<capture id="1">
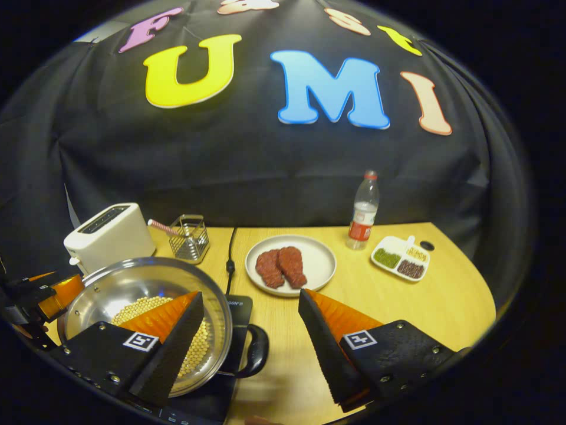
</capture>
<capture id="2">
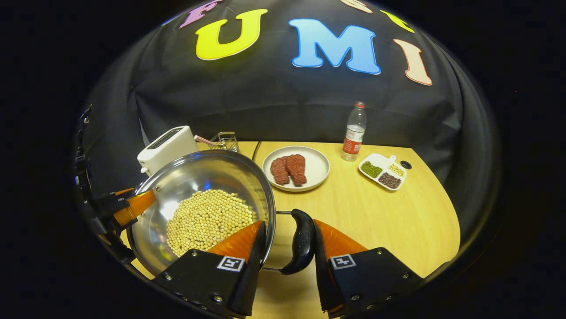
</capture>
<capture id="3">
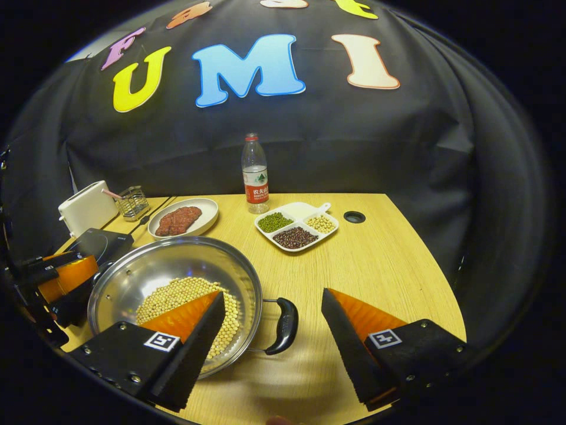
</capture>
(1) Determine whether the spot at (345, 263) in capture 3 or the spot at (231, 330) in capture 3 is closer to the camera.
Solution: The spot at (231, 330) in capture 3, by the look of it.
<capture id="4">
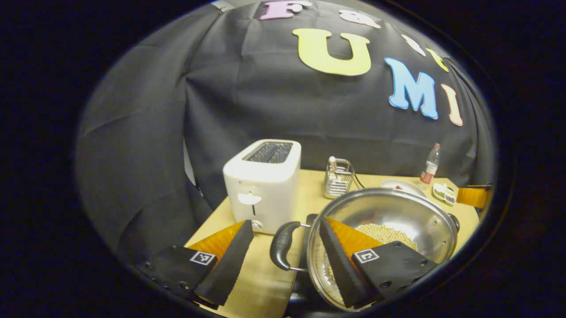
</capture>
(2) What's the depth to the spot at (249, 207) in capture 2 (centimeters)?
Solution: The depth is 19.0 centimetres.
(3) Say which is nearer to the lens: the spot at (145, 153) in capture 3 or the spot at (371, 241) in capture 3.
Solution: The spot at (371, 241) in capture 3 is in front.
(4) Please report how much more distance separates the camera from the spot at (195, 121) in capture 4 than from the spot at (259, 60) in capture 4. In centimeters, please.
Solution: It's 8.7 centimetres deeper.
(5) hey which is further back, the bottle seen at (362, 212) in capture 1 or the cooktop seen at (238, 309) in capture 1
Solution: The bottle lies farther out.
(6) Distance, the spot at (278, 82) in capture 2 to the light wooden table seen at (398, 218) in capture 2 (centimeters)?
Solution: approx 61.7 centimetres
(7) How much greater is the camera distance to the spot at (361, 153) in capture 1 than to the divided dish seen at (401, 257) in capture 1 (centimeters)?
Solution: Roughly 9.3 centimetres.
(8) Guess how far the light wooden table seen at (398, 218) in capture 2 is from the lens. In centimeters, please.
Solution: 24.6 centimetres or so.
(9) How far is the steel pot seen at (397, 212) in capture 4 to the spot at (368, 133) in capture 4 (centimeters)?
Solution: About 39.0 centimetres.
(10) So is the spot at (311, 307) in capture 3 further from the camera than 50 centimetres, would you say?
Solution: No
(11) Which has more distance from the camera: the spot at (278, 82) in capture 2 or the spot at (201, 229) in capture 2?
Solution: It would be the spot at (278, 82) in capture 2.
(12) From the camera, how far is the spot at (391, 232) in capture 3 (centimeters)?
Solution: That's 37.1 centimetres.
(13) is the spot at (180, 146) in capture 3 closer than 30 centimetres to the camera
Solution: No
